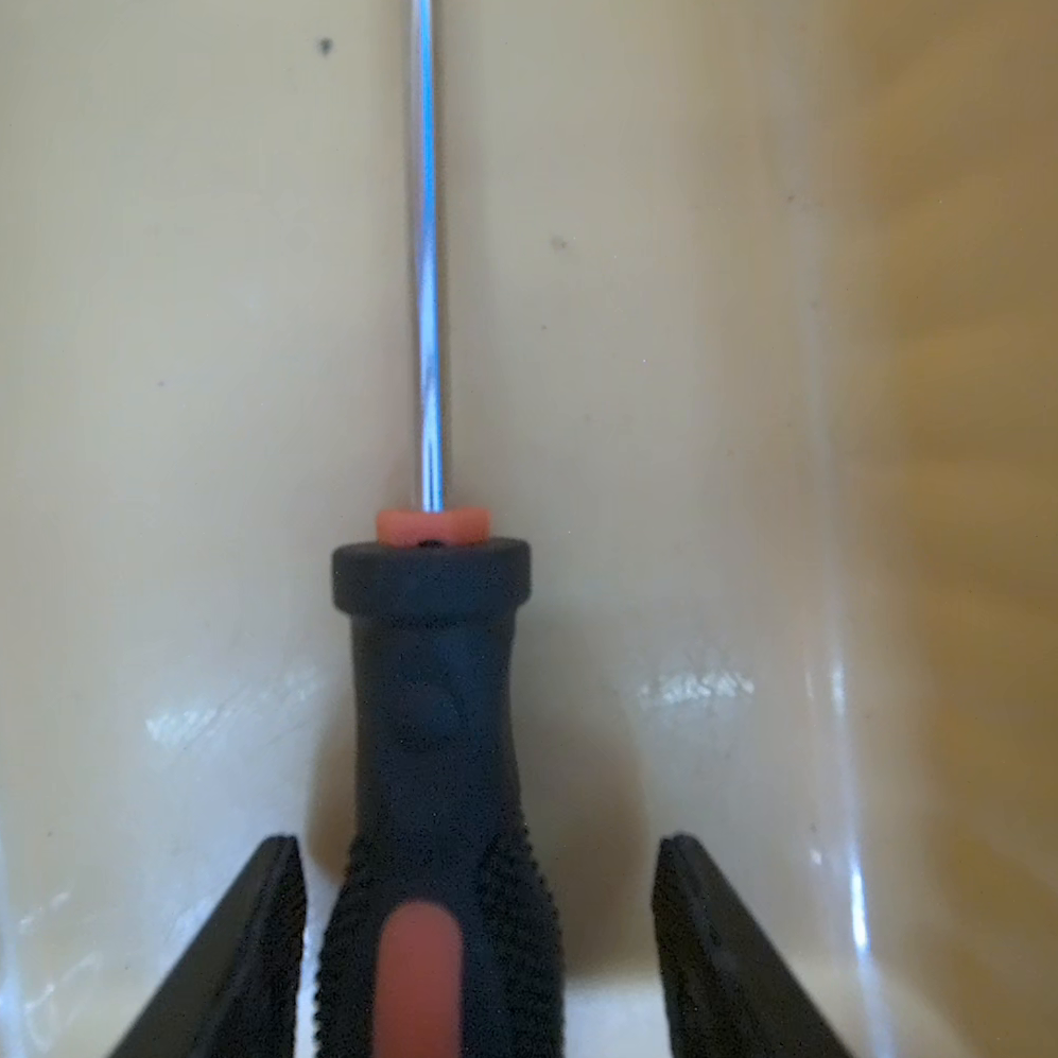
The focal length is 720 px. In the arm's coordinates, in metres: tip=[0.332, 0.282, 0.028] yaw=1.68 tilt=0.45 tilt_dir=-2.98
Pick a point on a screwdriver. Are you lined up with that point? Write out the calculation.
Screwdriver: pixel (435, 710)
Spot straight below the gripper: (490, 877)
Error right in the picture ≈ -0.005 m
Error up in the picture ≈ 0.026 m
Picture right, in the arm's axes = (cos(yaw), sin(yaw)) = (cos(1.68), sin(1.68)) = (-0.109, 0.994)
Picture up, in the arm's axes = (-sin(yaw), cos(yaw)) = (-0.994, -0.109)
Move = error right * picture right + error up * picture up = -0.005 * (-0.109, 0.994) + 0.026 * (-0.994, -0.109) = (-0.025, -0.008) m
New position = tip + move = (0.332, 0.282) + (-0.025, -0.008) = (0.307, 0.274) m
Length of the move = sqrt((-0.025)^2 + (-0.008)^2) = 0.026 m
Lined up (within 0.02 m)? 0.026 >= 0.02, so no
